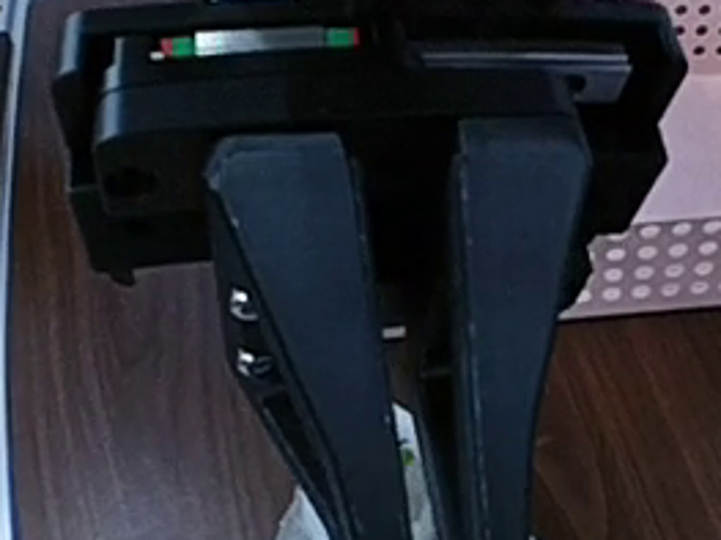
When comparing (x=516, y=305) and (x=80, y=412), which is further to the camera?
(x=80, y=412)

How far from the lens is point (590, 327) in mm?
462

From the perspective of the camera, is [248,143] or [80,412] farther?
[80,412]

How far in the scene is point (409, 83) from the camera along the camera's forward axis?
0.439ft

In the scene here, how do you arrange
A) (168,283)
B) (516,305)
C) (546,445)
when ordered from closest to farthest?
1. (516,305)
2. (546,445)
3. (168,283)

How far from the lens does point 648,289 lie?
441 mm

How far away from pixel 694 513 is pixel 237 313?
0.304 meters

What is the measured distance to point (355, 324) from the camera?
0.122m

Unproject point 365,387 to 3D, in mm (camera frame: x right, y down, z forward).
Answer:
(1, 15, 121)

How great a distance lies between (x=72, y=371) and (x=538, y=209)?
0.422 m

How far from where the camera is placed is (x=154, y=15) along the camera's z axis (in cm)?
13.9

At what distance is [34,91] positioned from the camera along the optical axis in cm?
68.5

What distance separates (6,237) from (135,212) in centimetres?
48.5

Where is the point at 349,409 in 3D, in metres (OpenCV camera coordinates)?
(-0.001, 0.018, 0.121)

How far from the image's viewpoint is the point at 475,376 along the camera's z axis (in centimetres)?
12.4

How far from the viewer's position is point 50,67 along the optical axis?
27.64 inches

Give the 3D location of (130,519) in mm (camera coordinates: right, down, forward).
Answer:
(-116, 117, 438)

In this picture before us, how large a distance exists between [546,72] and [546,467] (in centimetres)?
31.0

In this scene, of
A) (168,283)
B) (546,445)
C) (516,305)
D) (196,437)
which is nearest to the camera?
(516,305)

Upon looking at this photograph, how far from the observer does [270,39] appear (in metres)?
0.138

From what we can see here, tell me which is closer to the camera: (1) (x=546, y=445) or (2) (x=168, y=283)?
(1) (x=546, y=445)

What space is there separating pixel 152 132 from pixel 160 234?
0.121ft

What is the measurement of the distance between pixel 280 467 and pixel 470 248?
13.16 inches
